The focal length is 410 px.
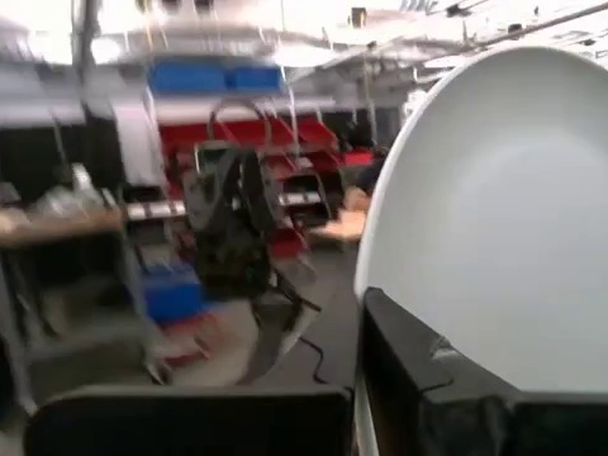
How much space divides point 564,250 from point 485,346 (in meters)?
0.051

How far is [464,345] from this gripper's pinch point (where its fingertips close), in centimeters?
5.4

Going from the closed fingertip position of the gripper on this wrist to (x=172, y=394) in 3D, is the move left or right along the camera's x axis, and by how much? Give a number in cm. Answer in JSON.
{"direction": "left", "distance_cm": 2.5}

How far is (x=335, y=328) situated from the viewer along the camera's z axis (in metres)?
0.078

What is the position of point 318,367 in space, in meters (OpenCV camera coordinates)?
(0.002, 0.021, 0.063)

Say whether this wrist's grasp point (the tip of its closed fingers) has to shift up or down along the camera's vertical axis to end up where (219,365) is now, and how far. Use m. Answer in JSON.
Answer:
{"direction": "down", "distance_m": 0.783}

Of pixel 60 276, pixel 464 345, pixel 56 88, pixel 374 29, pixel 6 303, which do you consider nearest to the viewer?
pixel 464 345

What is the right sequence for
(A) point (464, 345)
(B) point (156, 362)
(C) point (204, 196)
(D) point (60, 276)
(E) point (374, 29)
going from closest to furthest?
(A) point (464, 345) → (C) point (204, 196) → (B) point (156, 362) → (D) point (60, 276) → (E) point (374, 29)

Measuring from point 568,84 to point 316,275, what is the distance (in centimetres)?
345.2

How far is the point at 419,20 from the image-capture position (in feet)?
15.096

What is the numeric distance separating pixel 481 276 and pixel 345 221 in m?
2.313

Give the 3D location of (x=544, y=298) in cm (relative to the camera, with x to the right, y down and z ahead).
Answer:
(8.9, 2.6, 14.9)

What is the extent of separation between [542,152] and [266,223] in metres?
0.246

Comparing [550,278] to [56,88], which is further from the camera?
[56,88]

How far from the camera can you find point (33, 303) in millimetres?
2380

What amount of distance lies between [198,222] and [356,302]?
0.879 ft

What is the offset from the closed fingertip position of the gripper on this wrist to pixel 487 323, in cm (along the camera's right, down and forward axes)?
(5.1, 1.5, 3.4)

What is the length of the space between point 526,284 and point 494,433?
0.129 metres

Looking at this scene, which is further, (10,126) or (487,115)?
(10,126)

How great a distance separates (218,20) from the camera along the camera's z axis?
383.6cm

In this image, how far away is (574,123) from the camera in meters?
0.162

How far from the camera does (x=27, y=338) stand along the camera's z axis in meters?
2.067

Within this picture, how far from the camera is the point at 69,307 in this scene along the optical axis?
2.546 metres

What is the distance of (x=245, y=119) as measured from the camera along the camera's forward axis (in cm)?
349.7

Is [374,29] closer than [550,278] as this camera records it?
No

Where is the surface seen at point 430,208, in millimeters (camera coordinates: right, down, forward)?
(44, -7, 141)

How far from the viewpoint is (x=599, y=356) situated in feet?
0.482
